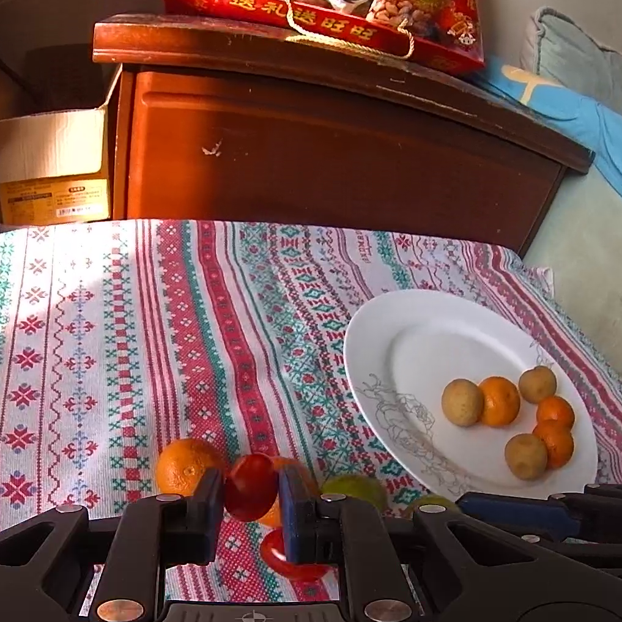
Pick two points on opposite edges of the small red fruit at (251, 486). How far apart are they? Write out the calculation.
Actual span ≈ 2.3 cm
Edge pixels: (250, 521), (253, 453)
Apparent span = √((253 - 250)² + (521 - 453)²) = 68 px
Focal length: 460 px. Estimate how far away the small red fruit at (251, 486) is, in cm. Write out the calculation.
Depth = focal length × actual span / apparent span = 460 × 2.3 / 68 = 15.6 cm
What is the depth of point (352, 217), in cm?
39.6
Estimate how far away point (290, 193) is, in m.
0.367
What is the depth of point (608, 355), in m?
0.372
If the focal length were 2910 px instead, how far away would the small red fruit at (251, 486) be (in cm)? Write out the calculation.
Depth = focal length × actual span / apparent span = 2910 × 2.3 / 68 = 98.4 cm
